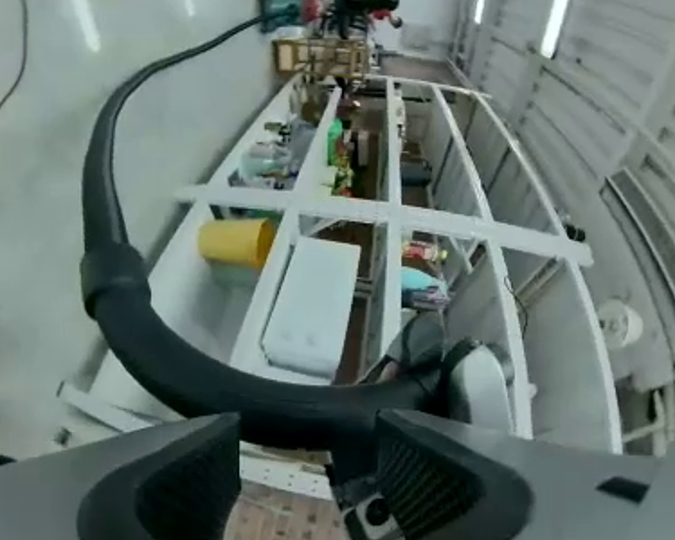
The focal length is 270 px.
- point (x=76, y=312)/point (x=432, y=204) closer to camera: point (x=76, y=312)
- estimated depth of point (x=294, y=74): 7.2 feet
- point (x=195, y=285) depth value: 3.9 feet
